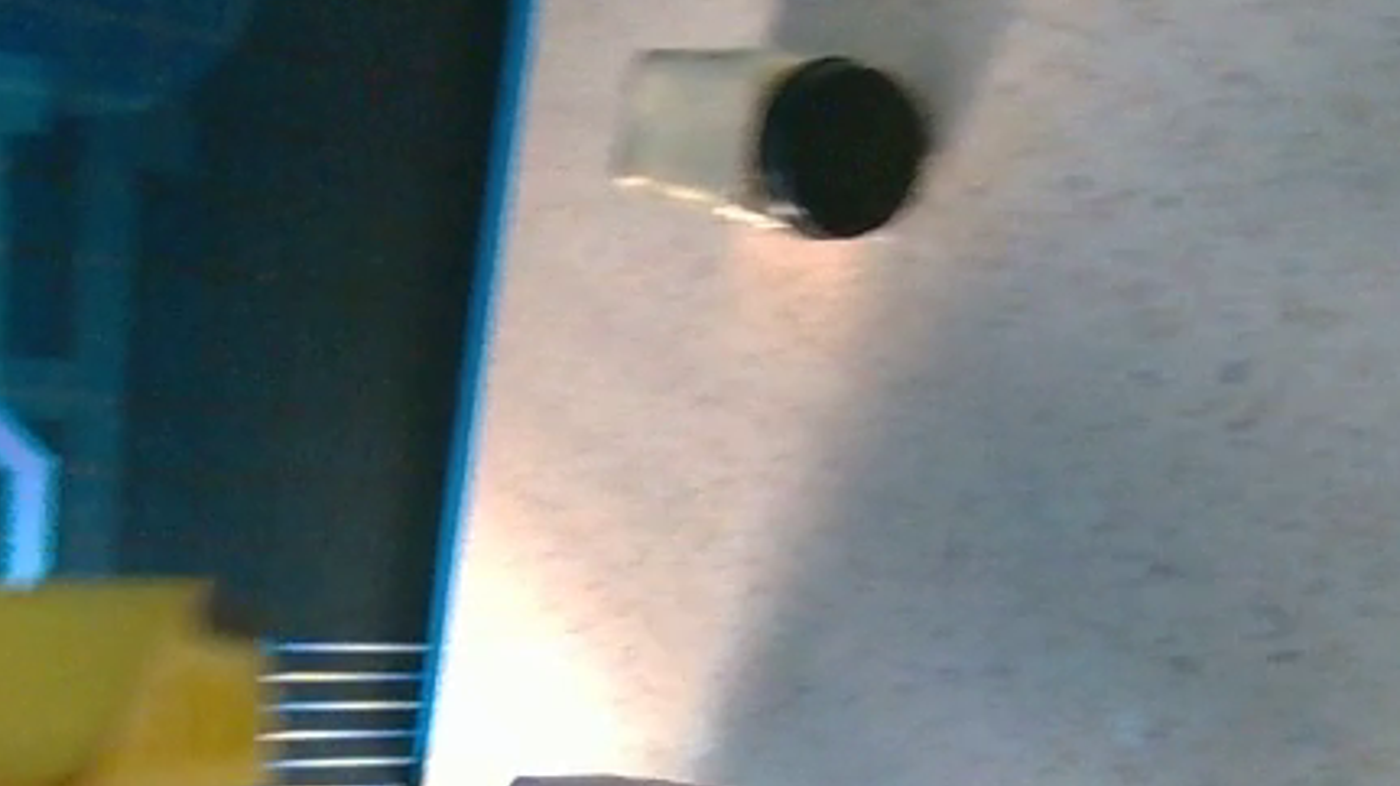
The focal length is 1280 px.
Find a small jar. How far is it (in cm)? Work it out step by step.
Pixel: (807, 144)
Endpoints: (759, 224), (786, 58)
Size in pixels = √((786 - 759)² + (224 - 58)²) = 168 px
True size ≈ 4.0 cm
Depth = focal length · true size / size in pixels = 1280 · 4.0 / 168 = 30.5 cm
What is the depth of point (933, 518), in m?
0.306
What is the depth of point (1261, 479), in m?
0.221
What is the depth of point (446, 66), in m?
0.660
